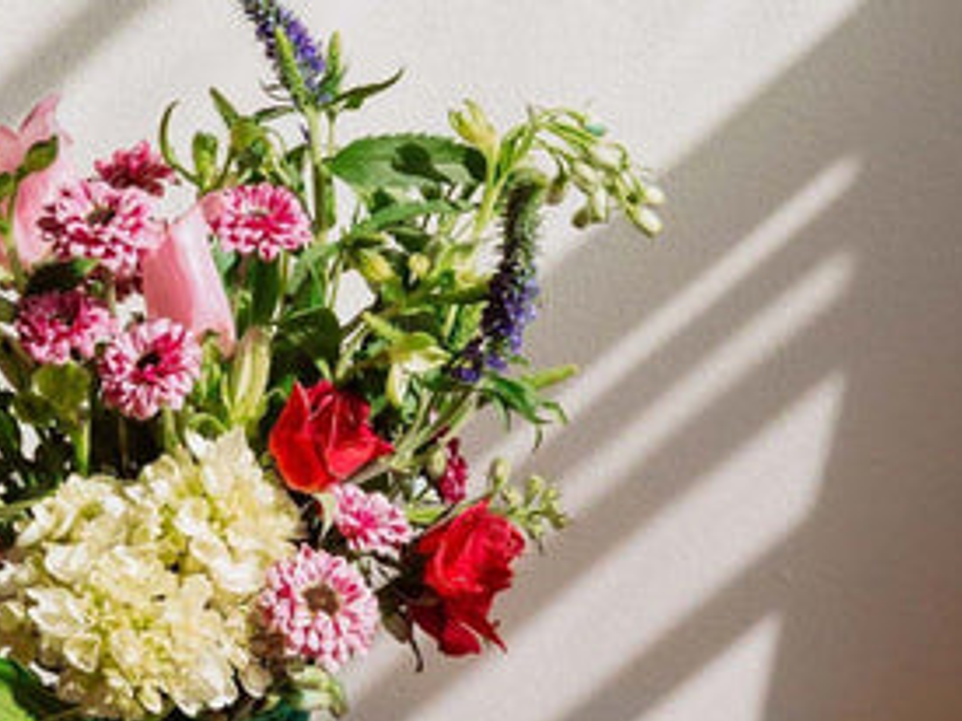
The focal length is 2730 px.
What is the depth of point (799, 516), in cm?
131.0
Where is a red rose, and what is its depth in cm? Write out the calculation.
Position in the image: (467, 579)
Edges: (446, 652), (484, 505)
Size in the image = √((484 − 446)² + (652 − 505)²) = 152 px
Physical size ≈ 5.5 cm
Distance from the camera = focal length × physical size / size in the image = 2730 × 5.5 / 152 = 98.8 cm
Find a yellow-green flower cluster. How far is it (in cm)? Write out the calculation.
Position in the image: (148, 582)
Edges: (29, 663), (285, 491)
Size in the image = √((285 − 29)² + (663 − 491)²) = 308 px
Physical size ≈ 10.9 cm
Distance from the camera = focal length × physical size / size in the image = 2730 × 10.9 / 308 = 96.6 cm
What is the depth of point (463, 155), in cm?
101.7
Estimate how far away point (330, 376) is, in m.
1.017
